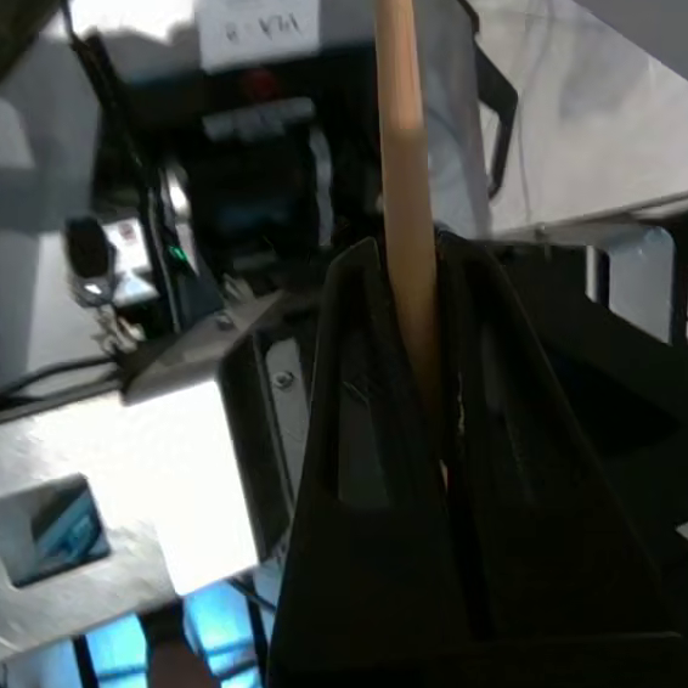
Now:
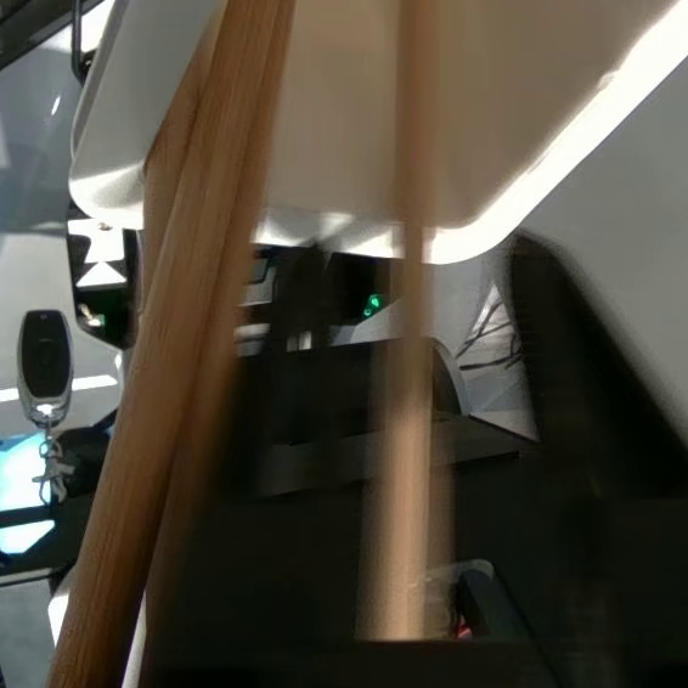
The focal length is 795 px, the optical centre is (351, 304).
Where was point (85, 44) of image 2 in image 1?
[79, 31]
